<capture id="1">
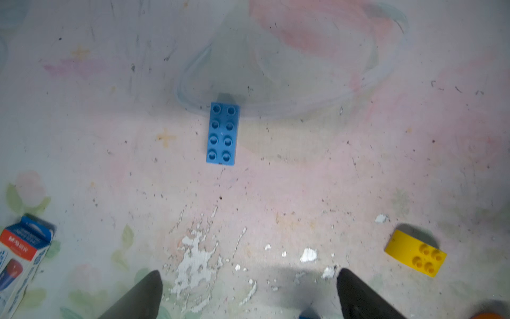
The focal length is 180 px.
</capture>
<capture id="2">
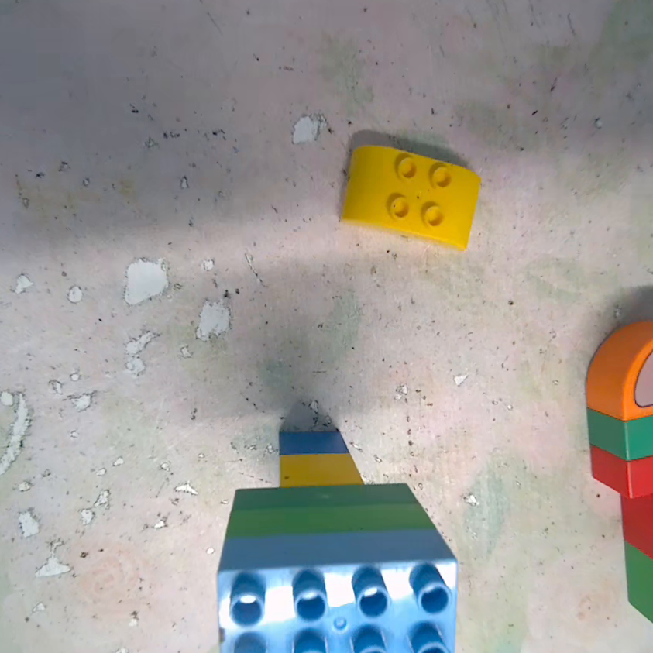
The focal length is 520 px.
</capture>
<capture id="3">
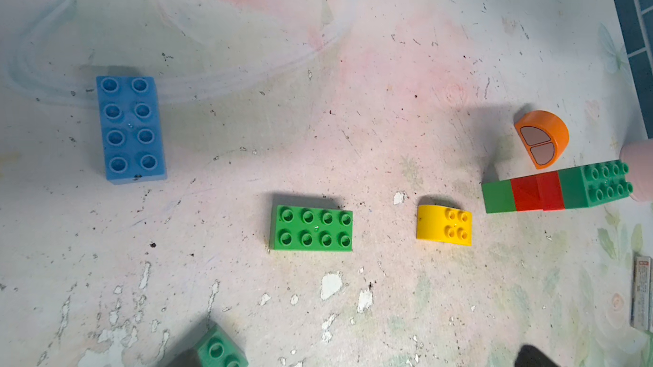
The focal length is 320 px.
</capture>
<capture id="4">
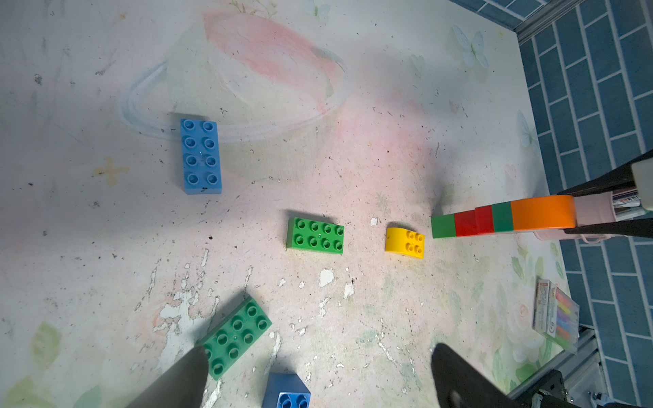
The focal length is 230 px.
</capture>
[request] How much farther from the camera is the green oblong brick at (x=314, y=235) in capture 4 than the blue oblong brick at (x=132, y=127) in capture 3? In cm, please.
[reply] 4.8
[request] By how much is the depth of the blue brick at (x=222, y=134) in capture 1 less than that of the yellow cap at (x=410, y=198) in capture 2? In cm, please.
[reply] 3.4
